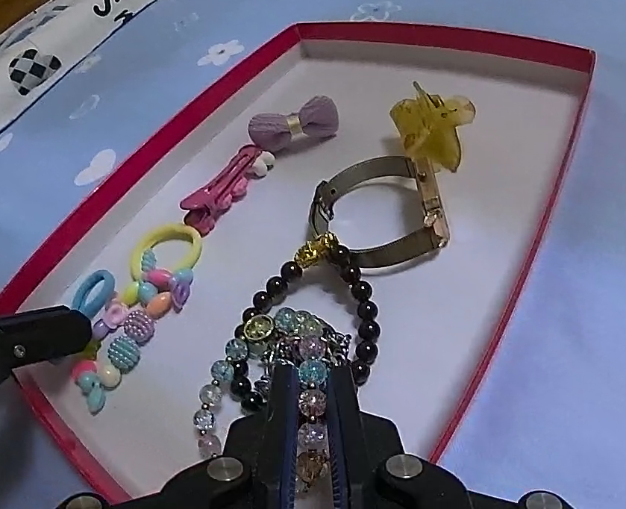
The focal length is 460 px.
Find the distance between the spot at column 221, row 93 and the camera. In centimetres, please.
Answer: It's 27 centimetres away.
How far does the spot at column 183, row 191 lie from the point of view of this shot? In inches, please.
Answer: Close to 10 inches.
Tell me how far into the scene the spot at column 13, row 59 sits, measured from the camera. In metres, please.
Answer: It's about 0.48 metres away.
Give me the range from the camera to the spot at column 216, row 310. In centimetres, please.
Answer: About 19 centimetres.
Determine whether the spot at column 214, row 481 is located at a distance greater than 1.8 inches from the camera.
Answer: Yes
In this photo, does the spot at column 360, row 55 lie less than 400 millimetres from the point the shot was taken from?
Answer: Yes
